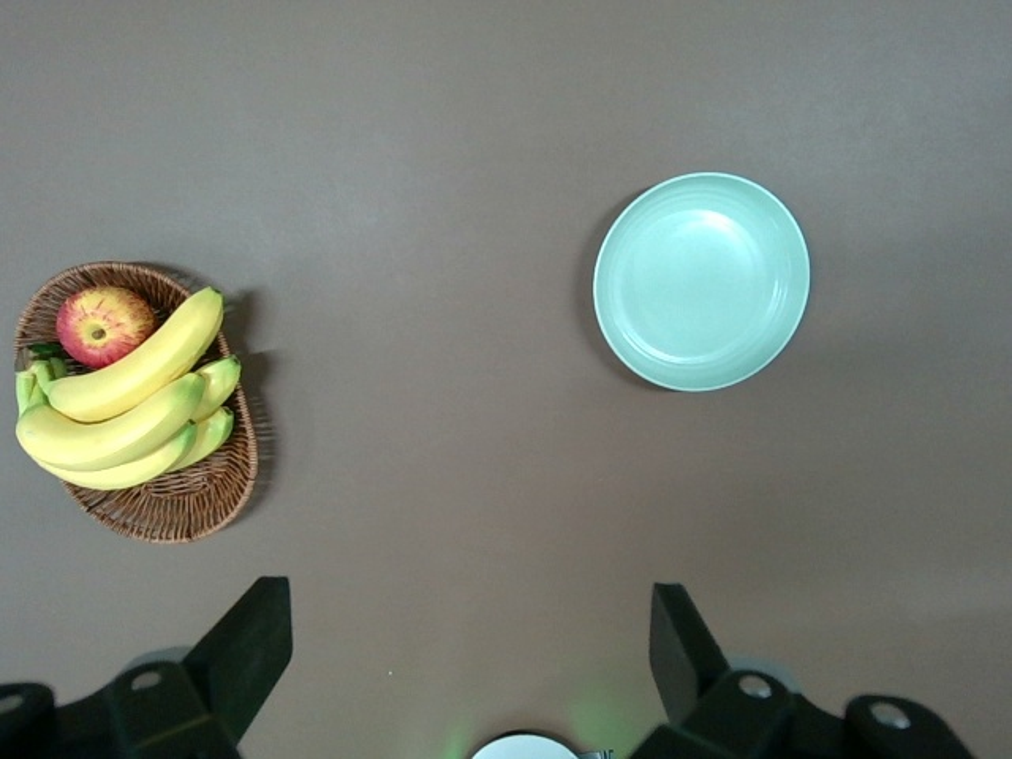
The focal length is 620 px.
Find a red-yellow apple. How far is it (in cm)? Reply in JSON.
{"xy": [103, 323], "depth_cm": 52.8}
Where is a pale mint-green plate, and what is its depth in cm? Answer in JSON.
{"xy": [701, 275], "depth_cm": 57.8}
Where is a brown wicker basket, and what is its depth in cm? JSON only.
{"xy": [187, 505], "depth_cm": 62.2}
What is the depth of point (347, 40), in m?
0.538
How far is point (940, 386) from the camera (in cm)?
60.6
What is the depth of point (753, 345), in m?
0.585
